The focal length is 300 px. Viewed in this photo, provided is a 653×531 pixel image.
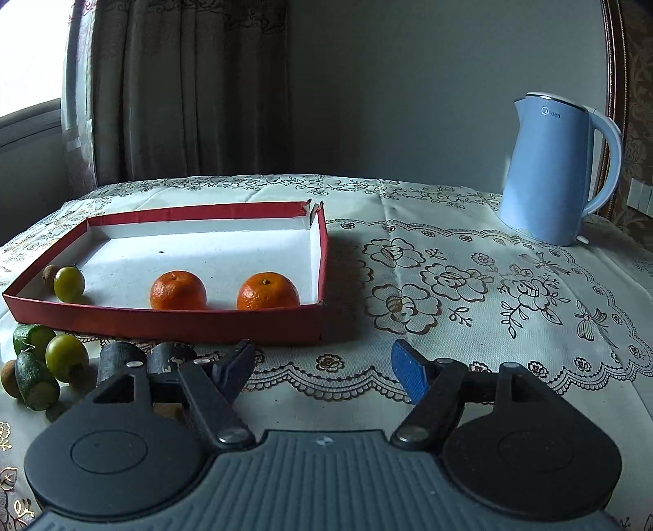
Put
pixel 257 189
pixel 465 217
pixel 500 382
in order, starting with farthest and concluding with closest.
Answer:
pixel 257 189 → pixel 465 217 → pixel 500 382

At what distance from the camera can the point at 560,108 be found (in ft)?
0.955

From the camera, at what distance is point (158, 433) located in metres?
0.052

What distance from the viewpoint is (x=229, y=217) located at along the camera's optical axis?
34.3 centimetres

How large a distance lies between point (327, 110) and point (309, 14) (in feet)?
1.532

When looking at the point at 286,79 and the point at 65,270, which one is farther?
the point at 286,79

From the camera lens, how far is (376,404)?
163mm

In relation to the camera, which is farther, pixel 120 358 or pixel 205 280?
pixel 205 280

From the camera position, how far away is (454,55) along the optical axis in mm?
797

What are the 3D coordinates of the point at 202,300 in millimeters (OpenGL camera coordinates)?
(-89, -21, -213)

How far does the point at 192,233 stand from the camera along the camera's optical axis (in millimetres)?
343

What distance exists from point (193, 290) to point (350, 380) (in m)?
0.126

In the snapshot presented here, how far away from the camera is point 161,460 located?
4.4 cm

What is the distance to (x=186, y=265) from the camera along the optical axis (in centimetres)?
28.6

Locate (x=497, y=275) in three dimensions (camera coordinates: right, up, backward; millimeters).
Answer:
(186, -4, -290)

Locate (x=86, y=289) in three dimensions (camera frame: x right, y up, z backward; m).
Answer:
(-0.238, -0.018, -0.240)

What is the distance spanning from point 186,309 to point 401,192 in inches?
17.47

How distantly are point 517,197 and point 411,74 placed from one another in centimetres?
77.9

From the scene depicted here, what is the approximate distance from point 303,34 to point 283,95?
11.70 inches

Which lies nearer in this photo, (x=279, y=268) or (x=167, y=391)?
(x=167, y=391)

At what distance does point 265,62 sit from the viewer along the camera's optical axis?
1023mm

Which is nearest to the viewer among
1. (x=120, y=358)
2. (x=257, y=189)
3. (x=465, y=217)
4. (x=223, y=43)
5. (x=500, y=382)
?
(x=500, y=382)

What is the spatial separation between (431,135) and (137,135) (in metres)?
0.949
